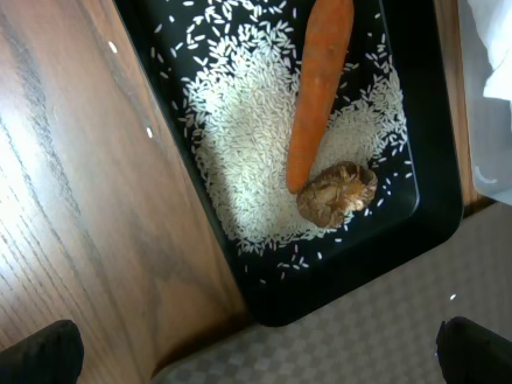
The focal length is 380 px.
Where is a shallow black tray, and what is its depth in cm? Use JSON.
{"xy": [352, 257], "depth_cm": 32.0}
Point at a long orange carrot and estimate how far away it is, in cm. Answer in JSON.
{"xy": [315, 88], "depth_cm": 24.7}
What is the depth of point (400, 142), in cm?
30.7
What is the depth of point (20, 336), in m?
0.26
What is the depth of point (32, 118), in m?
0.23
